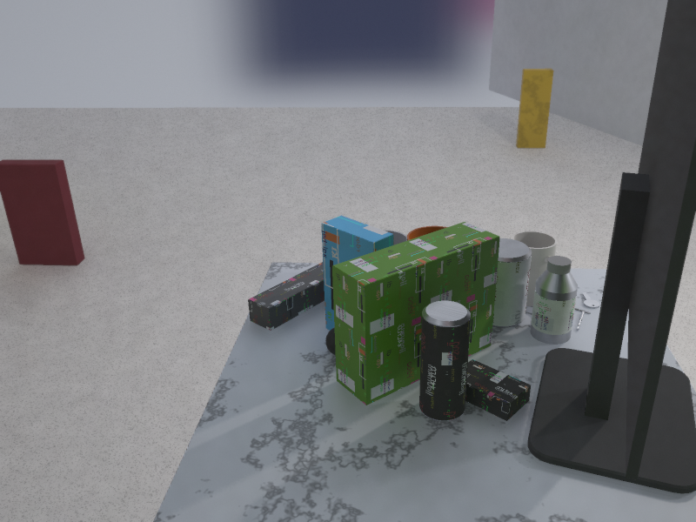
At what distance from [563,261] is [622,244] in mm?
220

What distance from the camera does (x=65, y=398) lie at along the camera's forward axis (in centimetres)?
197.5

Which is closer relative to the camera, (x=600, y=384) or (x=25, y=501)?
(x=600, y=384)

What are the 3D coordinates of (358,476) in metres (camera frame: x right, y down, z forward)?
(0.010, 0.223, 0.686)

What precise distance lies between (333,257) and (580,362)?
0.34 meters

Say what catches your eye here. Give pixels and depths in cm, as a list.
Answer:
- bottle (554, 302): 87.2 cm
- box (288, 298): 95.7 cm
- monitor (649, 299): 49.6 cm

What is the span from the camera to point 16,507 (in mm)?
1591

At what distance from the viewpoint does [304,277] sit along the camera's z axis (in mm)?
1014

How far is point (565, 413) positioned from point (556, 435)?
1.63 inches

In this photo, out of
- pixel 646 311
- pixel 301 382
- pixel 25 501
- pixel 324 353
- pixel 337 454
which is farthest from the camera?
pixel 25 501

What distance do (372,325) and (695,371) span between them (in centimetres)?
166.1

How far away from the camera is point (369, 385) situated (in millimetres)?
780

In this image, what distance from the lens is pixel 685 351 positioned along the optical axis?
2120 mm

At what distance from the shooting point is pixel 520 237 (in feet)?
3.31

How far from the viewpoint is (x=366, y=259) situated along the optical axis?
30.55 inches

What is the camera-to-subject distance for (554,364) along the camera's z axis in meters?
0.84

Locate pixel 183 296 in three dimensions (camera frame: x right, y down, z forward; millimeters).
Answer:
(-632, 135, 2534)

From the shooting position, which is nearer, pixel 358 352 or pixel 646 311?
pixel 646 311
